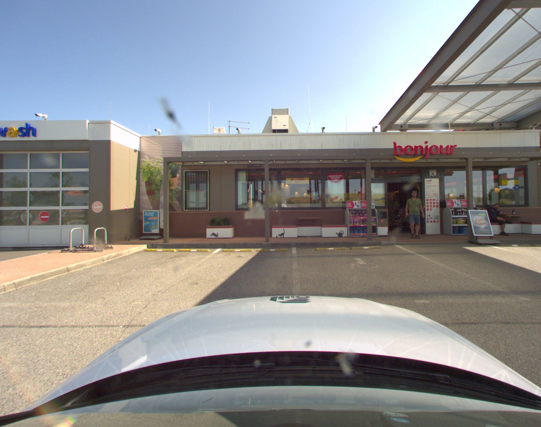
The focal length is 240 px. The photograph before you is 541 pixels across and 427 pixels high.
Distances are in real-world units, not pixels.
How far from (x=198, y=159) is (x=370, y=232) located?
722cm

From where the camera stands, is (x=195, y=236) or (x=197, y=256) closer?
(x=197, y=256)

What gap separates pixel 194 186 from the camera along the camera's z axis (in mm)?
13004

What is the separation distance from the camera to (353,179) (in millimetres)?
15460

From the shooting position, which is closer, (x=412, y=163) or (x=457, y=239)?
(x=457, y=239)

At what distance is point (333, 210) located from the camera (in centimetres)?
1011

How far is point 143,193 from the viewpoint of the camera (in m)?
10.7

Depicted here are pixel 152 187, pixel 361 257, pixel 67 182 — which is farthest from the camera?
pixel 67 182

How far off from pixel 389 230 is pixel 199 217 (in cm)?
900

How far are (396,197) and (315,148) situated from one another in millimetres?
7296

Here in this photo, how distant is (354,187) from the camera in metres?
17.1

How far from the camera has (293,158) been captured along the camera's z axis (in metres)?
8.68

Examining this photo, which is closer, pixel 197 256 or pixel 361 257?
pixel 361 257

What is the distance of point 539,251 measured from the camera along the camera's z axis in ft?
21.4

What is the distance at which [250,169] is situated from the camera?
10.4 metres

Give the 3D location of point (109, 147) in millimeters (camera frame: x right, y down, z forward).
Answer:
(-5719, -2361, 9038)

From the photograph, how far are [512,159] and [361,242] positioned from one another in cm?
786

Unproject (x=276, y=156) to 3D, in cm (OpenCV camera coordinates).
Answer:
(30, -243, 1036)

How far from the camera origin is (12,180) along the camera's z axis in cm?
1078

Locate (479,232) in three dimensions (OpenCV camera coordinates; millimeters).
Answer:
(7185, 638, 7887)

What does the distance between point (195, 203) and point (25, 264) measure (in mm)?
5384

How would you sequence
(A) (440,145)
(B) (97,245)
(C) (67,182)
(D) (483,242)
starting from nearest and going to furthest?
(D) (483,242)
(A) (440,145)
(B) (97,245)
(C) (67,182)

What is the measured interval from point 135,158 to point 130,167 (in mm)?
585
